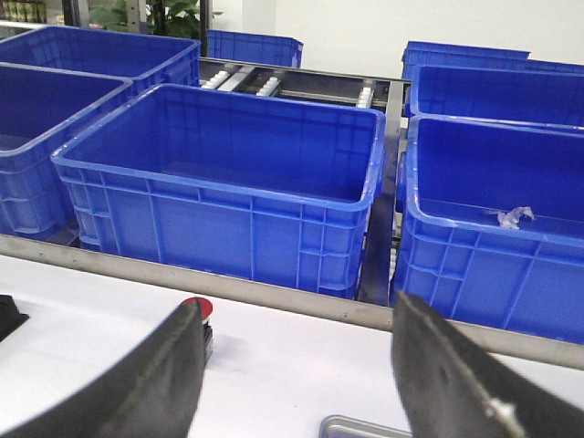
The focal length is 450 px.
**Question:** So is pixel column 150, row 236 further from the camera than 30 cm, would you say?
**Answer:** Yep.

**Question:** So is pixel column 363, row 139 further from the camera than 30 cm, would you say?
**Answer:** Yep.

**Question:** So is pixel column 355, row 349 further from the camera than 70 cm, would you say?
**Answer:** Nope.

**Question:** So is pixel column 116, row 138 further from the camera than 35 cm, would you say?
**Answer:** Yep.

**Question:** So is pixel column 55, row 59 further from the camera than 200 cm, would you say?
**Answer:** Nope.

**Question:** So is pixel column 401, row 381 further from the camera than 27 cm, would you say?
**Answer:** Nope.

